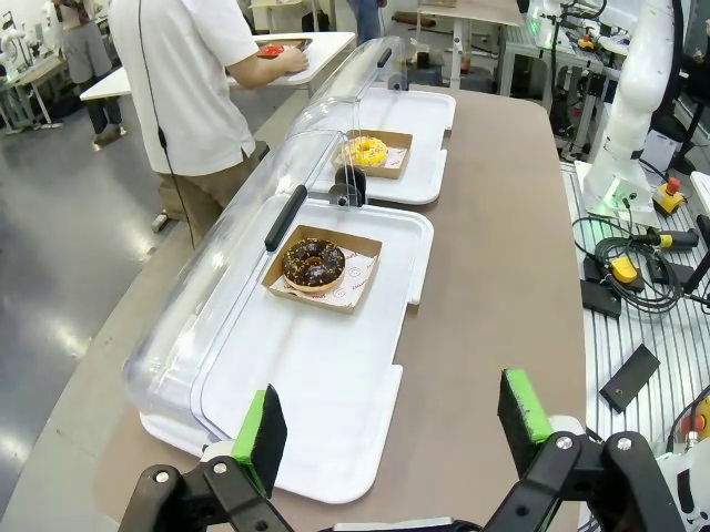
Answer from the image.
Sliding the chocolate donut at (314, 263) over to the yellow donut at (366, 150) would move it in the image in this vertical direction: up.
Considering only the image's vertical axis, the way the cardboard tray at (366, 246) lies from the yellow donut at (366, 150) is down.
